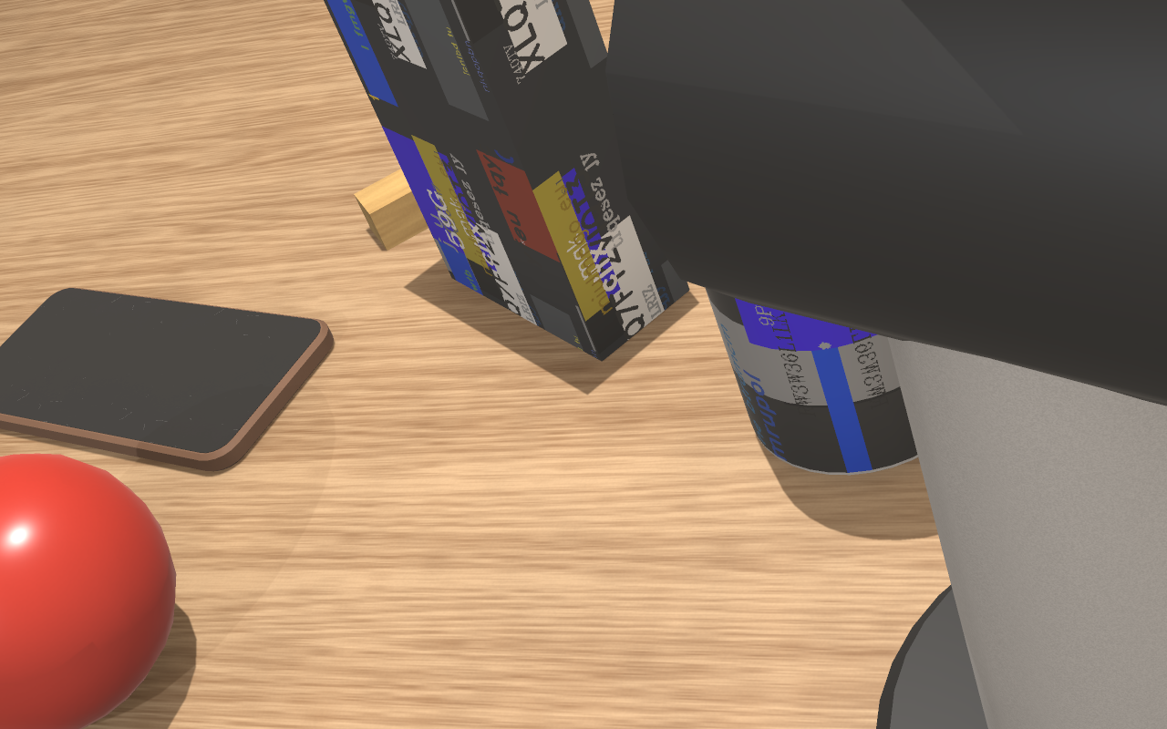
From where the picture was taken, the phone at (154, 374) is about 23.1 inches away.
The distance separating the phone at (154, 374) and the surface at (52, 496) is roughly 5.6 inches.
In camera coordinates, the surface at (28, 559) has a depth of 17.1 inches.
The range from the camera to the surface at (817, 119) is 8.5 inches.
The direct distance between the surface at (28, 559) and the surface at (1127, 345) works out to 12.4 inches.
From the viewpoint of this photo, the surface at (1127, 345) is 8.1 inches away.
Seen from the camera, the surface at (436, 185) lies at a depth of 21.3 inches.
